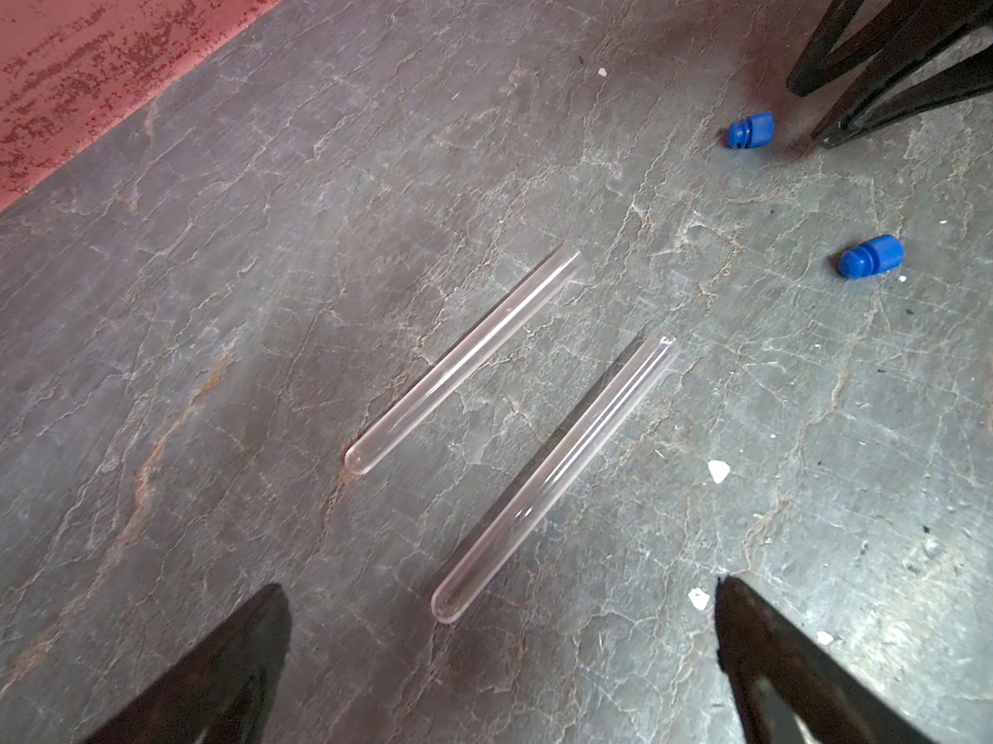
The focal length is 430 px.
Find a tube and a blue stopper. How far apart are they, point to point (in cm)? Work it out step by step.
Tube: pixel (631, 384), depth ~ 20.3 cm
Blue stopper: pixel (873, 257), depth ~ 19.6 cm
Offset in the image plane ~ 12.2 cm
Depth offset = 20.3 - 19.6 = 0.7 cm
Total distance = sqrt(offset in the image plane**2 + depth offset**2) = sqrt(12.2**2 + 0.7**2) = 12.2 cm
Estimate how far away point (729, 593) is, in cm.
9.0
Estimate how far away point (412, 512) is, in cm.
19.7
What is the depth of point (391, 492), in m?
0.20
